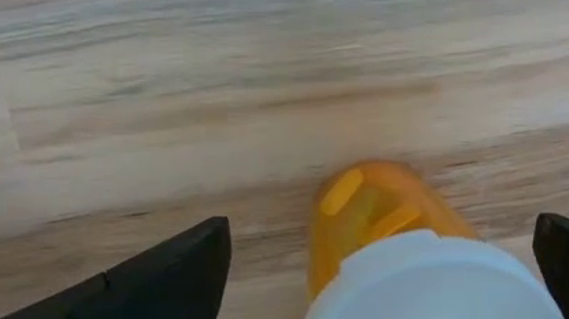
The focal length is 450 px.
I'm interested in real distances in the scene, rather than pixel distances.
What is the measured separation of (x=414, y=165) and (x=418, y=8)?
43 millimetres

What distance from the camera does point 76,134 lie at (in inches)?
5.01

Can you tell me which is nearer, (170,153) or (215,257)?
(215,257)

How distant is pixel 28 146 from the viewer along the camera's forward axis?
0.129 meters

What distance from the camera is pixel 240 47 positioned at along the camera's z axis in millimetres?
119

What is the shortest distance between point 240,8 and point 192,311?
74 millimetres

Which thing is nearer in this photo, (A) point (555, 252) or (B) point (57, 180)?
(A) point (555, 252)

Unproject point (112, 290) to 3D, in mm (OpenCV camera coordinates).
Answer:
(-26, 20, 72)

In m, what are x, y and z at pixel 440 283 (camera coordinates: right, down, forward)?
(0.021, 0.017, 0.059)

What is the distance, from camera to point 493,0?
112mm

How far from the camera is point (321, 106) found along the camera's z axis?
12.2cm

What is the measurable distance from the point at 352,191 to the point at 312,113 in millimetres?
25

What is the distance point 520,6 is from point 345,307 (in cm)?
9.7

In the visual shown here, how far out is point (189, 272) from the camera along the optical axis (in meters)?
0.087

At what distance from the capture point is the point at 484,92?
119mm

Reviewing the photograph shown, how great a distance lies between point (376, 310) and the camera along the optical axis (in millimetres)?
61

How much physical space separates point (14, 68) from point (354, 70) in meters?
0.088

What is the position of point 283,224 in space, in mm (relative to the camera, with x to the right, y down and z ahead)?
(0, 19, 132)

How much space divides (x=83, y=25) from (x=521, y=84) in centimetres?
11.7

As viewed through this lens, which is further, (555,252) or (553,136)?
(553,136)

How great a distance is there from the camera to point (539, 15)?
11.3 cm
